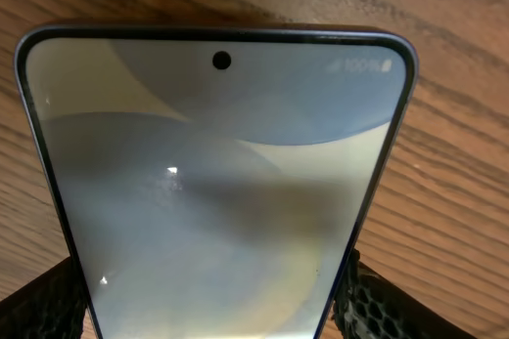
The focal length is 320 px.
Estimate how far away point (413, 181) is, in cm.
13.3
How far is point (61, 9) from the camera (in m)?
0.10
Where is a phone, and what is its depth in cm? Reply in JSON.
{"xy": [214, 130], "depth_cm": 6.5}
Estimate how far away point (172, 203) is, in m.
0.07
